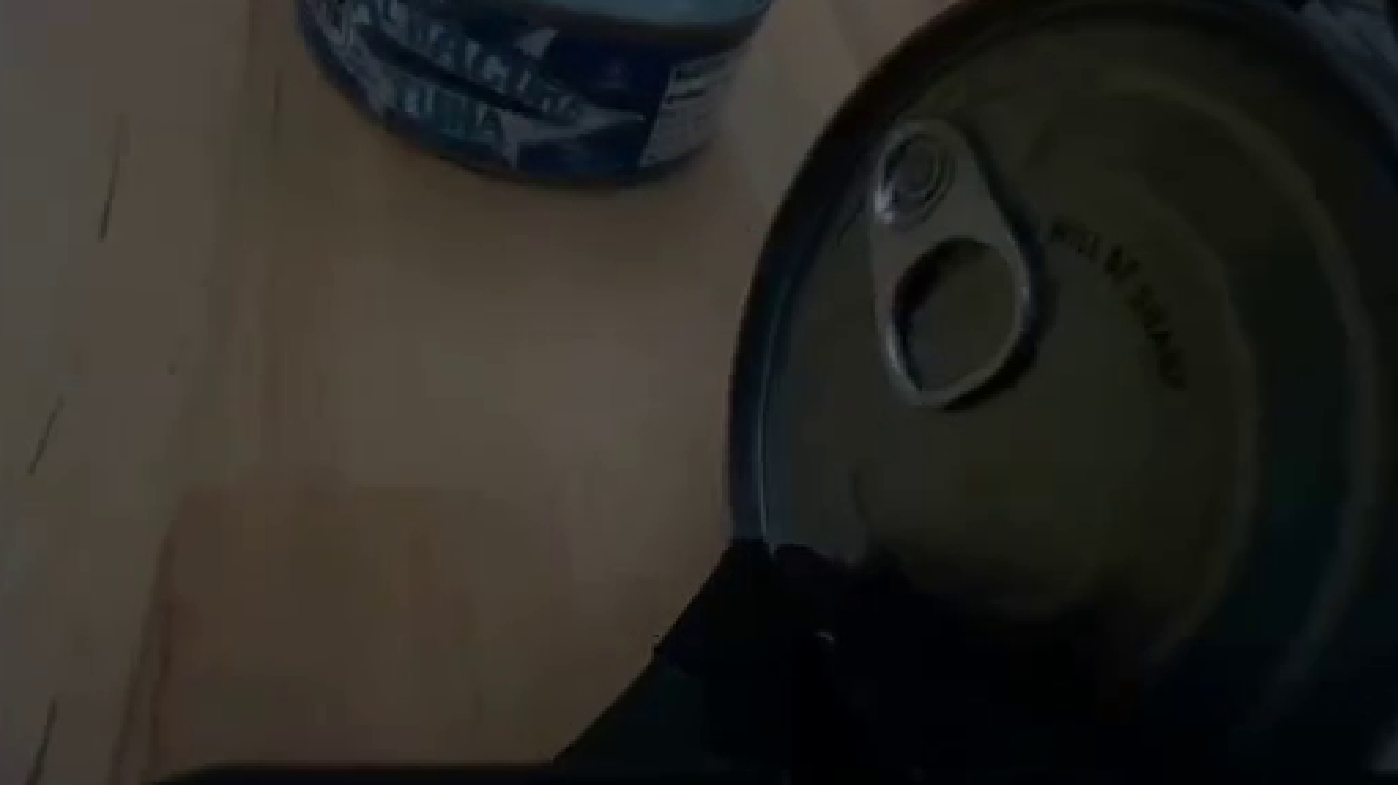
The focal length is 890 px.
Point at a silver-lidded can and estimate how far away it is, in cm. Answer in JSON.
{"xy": [1155, 365], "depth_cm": 7.1}
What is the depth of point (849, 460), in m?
0.101
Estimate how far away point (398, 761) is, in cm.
9.4
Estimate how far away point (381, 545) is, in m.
0.107
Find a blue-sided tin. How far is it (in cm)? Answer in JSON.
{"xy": [534, 50], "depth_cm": 13.2}
